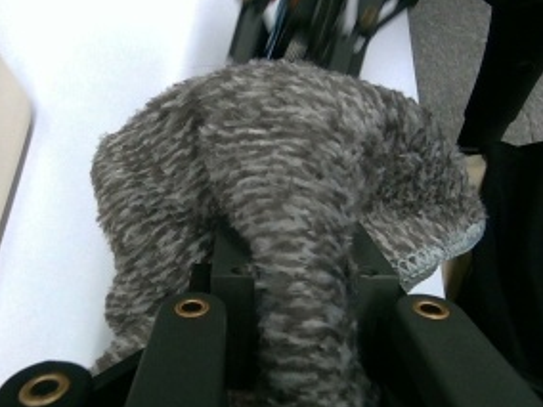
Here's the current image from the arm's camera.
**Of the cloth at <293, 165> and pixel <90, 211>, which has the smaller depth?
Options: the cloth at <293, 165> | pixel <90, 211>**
the cloth at <293, 165>

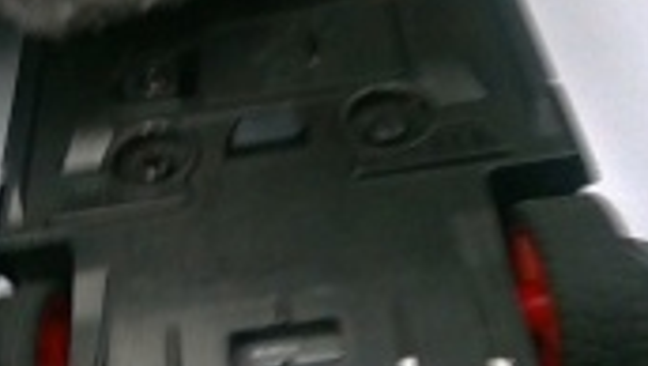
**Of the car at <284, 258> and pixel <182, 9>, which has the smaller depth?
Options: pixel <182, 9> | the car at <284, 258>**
the car at <284, 258>

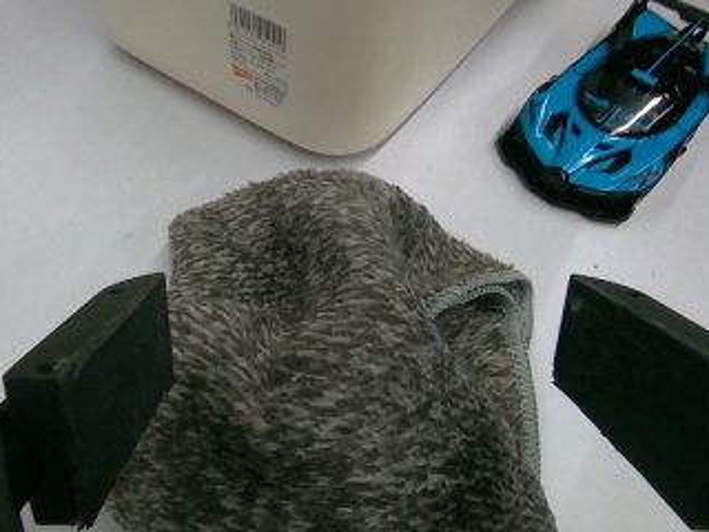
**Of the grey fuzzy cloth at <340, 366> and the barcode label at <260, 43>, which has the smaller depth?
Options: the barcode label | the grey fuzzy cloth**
the grey fuzzy cloth

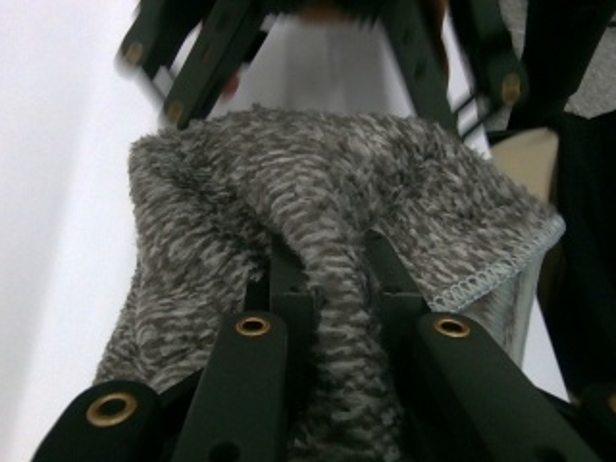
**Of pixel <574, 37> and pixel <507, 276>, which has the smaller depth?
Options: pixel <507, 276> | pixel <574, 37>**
pixel <507, 276>

